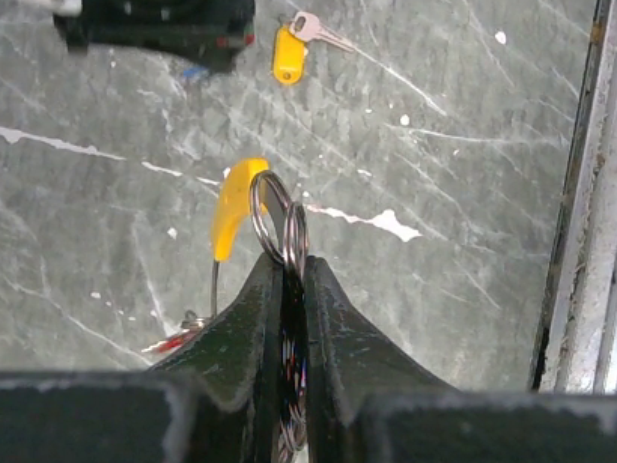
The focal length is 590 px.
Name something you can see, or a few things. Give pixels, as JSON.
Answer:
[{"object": "keyring", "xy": [280, 221]}]

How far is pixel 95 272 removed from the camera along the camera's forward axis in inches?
16.85

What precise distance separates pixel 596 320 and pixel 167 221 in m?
0.333

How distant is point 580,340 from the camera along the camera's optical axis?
45.2cm

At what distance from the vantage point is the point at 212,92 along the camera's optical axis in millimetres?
445

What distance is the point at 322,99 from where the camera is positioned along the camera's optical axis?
1.480 ft

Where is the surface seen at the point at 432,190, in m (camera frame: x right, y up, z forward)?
(0.095, 0.032, 0.452)

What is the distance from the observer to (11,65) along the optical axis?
0.435m

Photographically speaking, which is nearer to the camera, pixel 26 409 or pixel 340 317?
pixel 26 409

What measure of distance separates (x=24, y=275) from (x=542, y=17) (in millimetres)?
450

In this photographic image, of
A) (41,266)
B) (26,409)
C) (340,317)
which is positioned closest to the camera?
(26,409)

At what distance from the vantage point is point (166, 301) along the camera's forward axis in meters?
0.430

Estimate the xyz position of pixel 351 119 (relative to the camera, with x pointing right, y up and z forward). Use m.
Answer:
(0.033, 0.087, 0.452)

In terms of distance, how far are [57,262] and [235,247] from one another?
0.423ft

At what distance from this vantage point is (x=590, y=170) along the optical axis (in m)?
0.465

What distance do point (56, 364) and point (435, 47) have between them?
1.220 ft

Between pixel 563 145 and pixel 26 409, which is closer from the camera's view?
pixel 26 409

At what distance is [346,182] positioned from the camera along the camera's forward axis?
0.447 m
